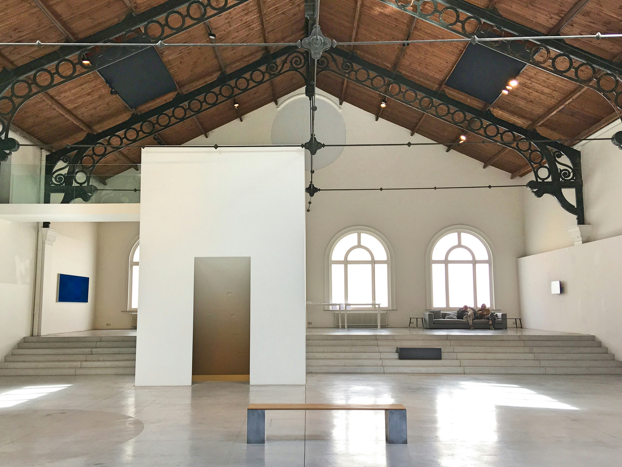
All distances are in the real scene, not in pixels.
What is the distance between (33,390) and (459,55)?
990 centimetres

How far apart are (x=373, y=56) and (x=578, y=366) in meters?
7.97

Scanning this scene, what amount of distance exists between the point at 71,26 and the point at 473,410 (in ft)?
27.3

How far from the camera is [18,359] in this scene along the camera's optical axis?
1117 cm

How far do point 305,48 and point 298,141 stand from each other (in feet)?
30.1

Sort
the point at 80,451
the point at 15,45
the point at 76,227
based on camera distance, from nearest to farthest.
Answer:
the point at 80,451 < the point at 15,45 < the point at 76,227

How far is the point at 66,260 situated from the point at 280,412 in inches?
368

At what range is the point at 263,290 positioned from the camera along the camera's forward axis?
9.07 meters

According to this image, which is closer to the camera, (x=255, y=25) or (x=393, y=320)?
(x=255, y=25)

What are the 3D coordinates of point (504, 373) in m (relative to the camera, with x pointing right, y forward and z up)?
(3.67, 10.67, -2.66)

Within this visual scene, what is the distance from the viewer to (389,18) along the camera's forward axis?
11447mm

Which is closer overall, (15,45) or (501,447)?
(501,447)

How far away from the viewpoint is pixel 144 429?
5.80m

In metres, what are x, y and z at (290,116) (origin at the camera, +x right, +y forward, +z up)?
(-0.59, 16.52, 3.42)

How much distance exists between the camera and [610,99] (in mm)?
9338

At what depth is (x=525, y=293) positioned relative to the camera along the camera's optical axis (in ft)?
52.5

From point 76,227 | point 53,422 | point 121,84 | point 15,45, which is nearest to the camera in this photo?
point 53,422

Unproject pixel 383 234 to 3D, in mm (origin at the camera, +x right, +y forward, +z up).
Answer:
(2155, 16638, -22)

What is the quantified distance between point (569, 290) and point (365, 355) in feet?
17.8

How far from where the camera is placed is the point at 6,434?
18.3 feet

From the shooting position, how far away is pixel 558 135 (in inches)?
515

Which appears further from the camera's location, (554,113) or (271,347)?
(554,113)

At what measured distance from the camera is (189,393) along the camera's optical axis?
8132 mm
